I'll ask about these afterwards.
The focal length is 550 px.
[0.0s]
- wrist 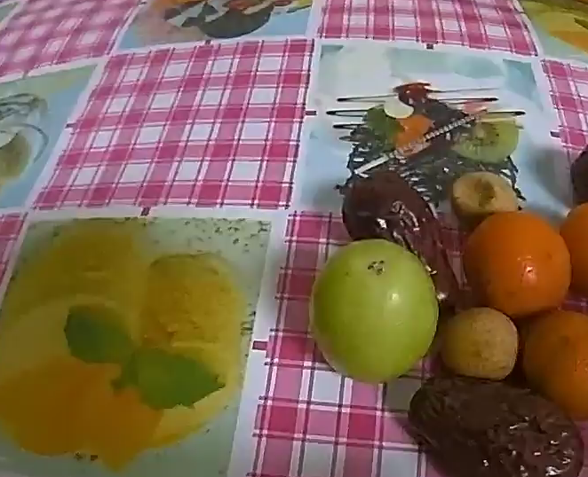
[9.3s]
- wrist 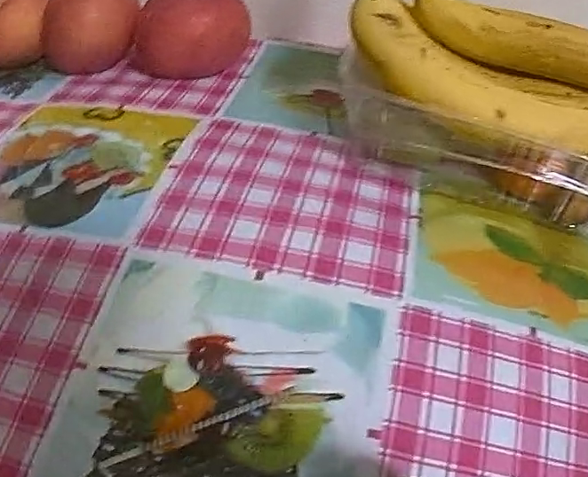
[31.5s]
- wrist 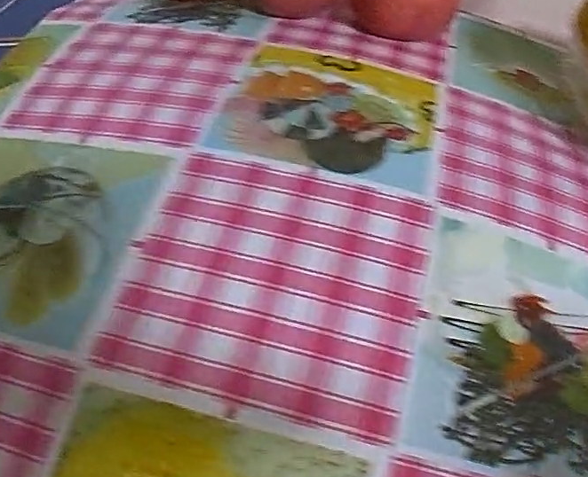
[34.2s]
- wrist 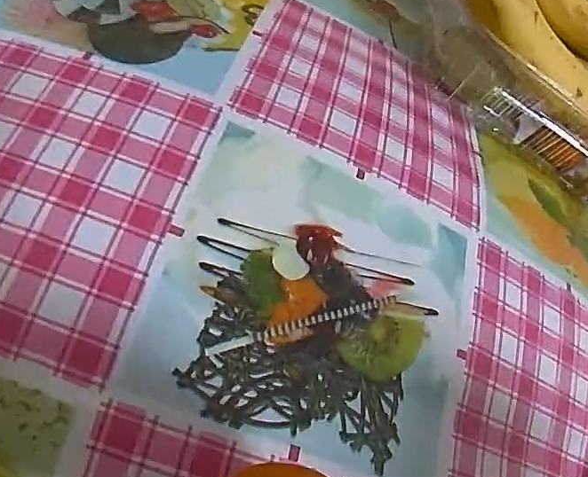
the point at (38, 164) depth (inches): 7
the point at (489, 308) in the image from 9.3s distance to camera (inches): 9
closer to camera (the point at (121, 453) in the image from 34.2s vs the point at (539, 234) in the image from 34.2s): point at (121, 453) in the image from 34.2s
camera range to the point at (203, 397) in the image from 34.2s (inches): 6
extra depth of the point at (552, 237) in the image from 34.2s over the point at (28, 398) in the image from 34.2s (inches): 5
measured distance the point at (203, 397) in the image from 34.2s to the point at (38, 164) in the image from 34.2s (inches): 4
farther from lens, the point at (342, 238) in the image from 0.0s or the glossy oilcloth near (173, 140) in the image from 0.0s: glossy oilcloth near (173, 140) in the image from 0.0s
